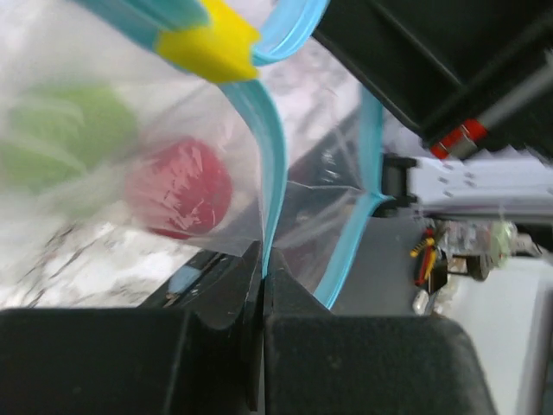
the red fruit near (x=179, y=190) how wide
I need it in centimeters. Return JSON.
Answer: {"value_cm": 11.8}
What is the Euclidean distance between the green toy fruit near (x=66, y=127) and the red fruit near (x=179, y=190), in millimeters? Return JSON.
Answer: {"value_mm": 118}
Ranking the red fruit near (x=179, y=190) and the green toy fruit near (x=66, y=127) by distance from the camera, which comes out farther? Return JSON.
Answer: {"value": "red fruit"}
